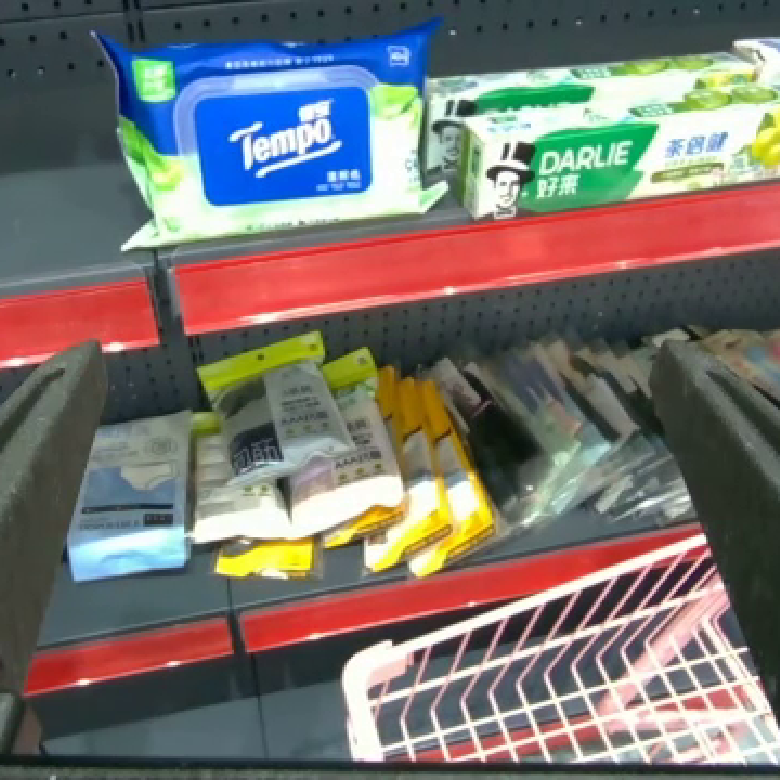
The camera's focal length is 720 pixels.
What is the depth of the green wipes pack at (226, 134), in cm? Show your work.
Real size: about 16.8 cm
Edges: (121, 140), (420, 124)
Apparent size = sqrt((420 - 121)^2 + (140 - 124)^2) = 299 px
Distance from the camera = focal length * real size / apparent size = 720 * 16.8 / 299 = 40.5 cm
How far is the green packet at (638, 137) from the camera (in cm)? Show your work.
Real size: about 5.6 cm
Edges: (634, 101), (646, 196)
Apparent size = sqrt((646 - 634)^2 + (196 - 101)^2) = 96 px
Distance from the camera = focal length * real size / apparent size = 720 * 5.6 / 96 = 42.0 cm
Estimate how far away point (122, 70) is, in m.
0.384
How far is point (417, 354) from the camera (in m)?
0.900
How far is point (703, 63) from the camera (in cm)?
46.9
